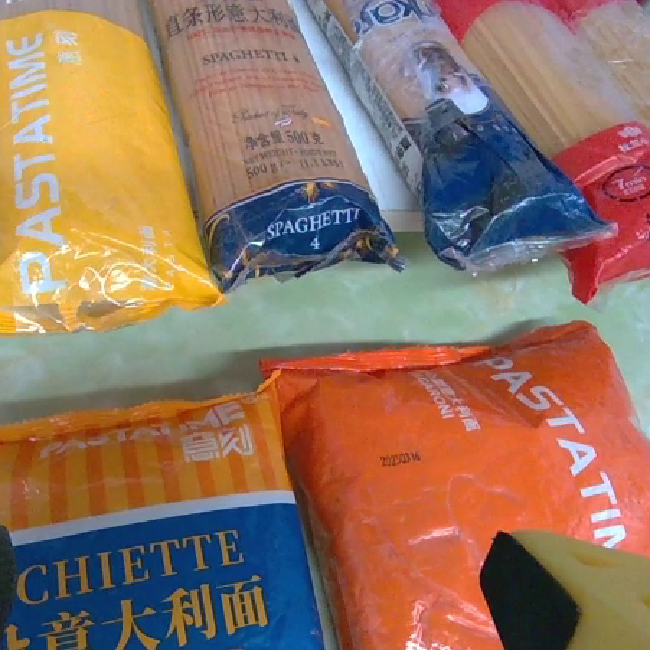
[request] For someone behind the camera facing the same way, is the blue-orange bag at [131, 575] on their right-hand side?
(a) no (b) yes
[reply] (a)
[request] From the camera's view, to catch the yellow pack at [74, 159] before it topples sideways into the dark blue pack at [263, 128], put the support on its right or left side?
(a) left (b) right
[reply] (b)
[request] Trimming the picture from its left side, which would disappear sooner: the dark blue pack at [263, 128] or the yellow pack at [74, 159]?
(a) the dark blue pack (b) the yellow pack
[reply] (b)
